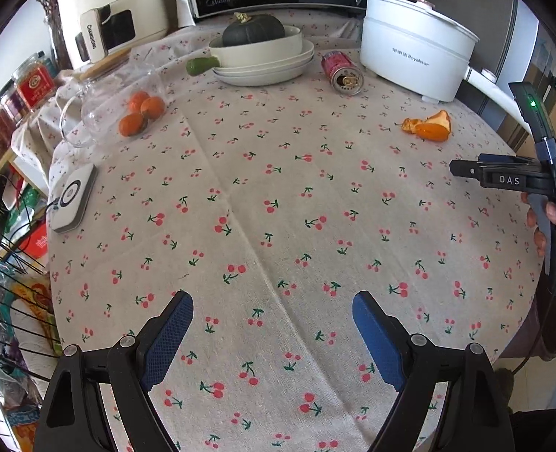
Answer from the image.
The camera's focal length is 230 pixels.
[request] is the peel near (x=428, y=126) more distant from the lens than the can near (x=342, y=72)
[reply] no
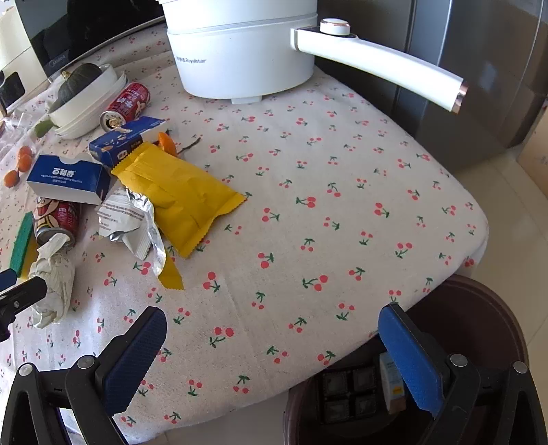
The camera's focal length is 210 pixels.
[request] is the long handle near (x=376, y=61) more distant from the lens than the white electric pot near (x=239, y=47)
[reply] no
